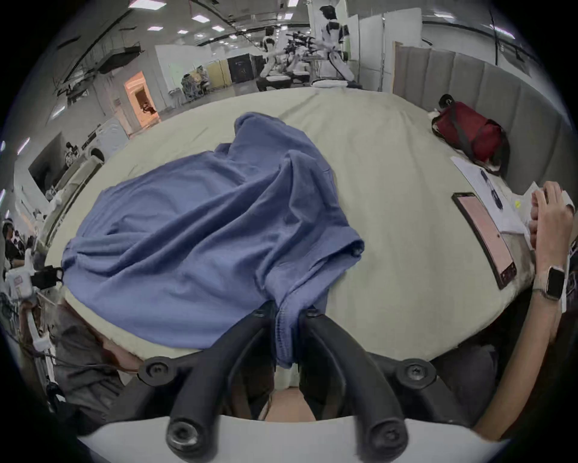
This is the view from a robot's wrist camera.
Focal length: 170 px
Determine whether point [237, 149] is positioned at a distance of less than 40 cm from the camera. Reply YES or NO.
YES.
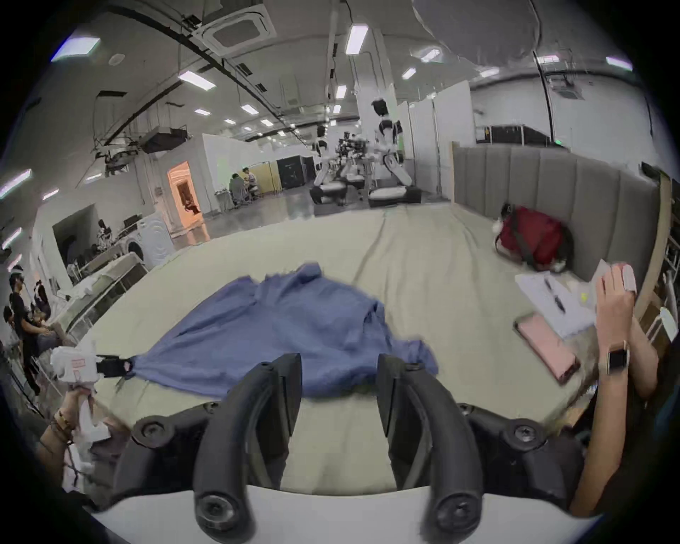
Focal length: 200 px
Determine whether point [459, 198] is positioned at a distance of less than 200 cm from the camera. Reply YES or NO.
YES.
